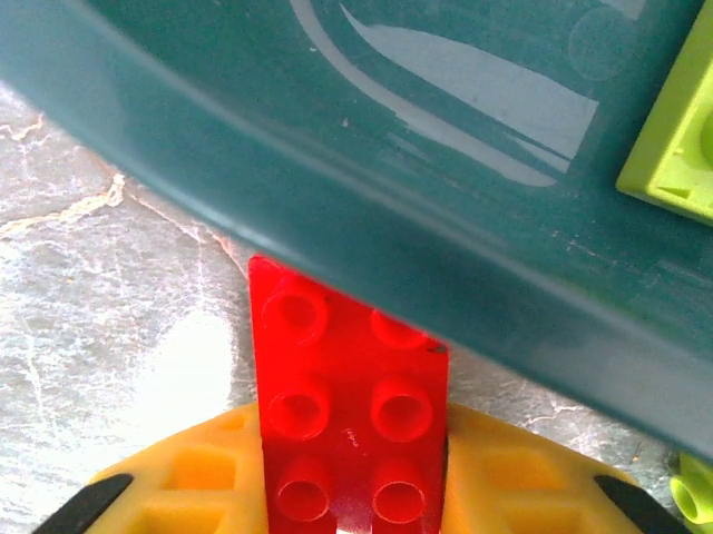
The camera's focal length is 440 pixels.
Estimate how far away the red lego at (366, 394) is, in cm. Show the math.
Physical span ≈ 3.0 cm
Opposite edges: (259, 394), (446, 394)
Span in pixels = 446 - 259 = 187 px
Depth = focal length * physical span / span in pixels = 440 * 3.0 / 187 = 7.1 cm
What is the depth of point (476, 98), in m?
0.080
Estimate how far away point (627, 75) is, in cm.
7.9
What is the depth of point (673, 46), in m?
0.078
